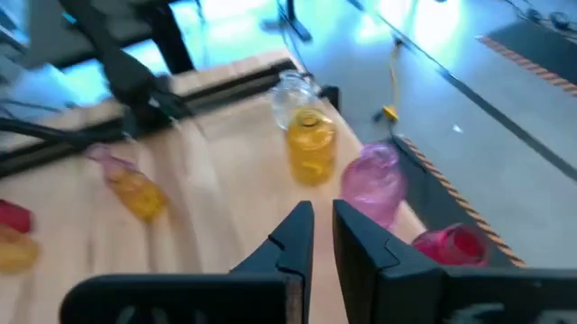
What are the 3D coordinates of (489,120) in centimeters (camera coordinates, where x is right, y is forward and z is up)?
(115.5, 171.7, 25.2)

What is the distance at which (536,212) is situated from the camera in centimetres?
134.5

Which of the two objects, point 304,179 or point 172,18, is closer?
point 304,179

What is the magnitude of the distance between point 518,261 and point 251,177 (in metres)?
1.34

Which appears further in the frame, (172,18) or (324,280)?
(172,18)

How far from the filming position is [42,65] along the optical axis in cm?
81.9

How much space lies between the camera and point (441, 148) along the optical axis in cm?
162.2

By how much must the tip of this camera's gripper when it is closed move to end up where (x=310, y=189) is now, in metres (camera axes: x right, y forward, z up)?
(0.010, 0.275, -0.017)

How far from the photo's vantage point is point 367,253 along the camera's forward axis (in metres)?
0.07

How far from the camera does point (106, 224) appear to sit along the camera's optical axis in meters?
0.55

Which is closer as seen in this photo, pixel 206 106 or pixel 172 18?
pixel 206 106

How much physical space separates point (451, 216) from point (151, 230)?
1293mm

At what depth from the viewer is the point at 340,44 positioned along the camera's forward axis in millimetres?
2369

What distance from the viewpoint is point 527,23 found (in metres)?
2.28

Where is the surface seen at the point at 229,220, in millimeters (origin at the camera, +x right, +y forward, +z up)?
(-119, 531, -105)

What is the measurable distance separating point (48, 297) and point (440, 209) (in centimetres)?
141.9

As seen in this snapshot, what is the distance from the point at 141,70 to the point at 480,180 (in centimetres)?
155.7

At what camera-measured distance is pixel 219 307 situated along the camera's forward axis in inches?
1.40

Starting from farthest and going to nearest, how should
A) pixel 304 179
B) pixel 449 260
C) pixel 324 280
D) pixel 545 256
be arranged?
pixel 545 256, pixel 304 179, pixel 324 280, pixel 449 260

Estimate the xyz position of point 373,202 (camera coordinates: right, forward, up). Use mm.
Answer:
(71, 264, -36)

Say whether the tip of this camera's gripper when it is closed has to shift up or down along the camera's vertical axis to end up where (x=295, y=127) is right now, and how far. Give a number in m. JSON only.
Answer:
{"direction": "up", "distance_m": 0.059}

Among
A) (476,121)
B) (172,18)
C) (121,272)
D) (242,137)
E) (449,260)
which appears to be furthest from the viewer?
(476,121)

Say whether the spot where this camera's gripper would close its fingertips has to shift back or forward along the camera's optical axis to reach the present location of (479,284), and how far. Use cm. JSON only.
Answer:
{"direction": "back", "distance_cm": 7.4}

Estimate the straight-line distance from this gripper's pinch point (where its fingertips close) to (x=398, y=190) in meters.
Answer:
0.17

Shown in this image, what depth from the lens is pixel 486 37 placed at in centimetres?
222.0

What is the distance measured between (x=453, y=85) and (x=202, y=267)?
2.02m

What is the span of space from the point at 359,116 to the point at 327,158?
1.58m
